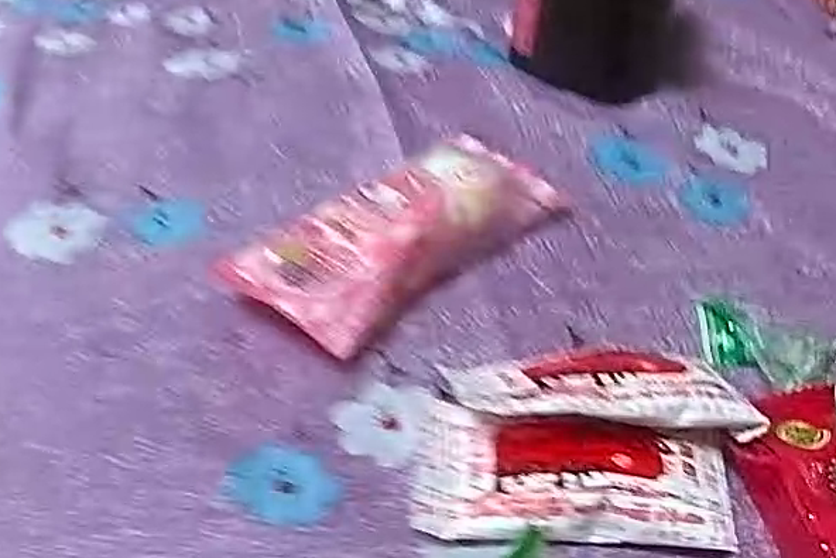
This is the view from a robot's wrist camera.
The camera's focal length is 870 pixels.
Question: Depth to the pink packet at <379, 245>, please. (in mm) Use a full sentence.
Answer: The z-distance from the camera to the pink packet at <379, 245> is 215 mm.

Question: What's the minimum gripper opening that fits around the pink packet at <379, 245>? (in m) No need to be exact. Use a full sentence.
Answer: The width of the pink packet at <379, 245> is 0.03 m.

